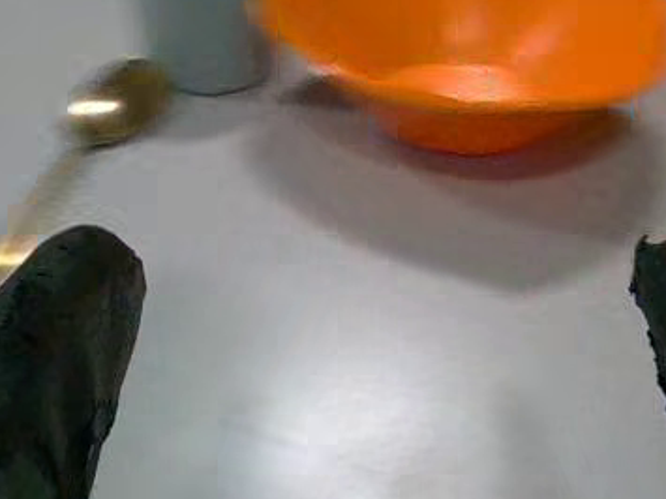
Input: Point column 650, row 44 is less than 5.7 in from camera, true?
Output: nope
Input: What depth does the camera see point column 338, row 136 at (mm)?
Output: roughly 364 mm
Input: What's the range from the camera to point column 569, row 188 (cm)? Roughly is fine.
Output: roughly 34 cm
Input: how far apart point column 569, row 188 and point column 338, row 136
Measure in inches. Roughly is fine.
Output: roughly 4 in
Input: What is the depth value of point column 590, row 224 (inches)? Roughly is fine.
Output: roughly 12 in
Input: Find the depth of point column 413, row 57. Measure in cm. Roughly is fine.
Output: roughly 41 cm
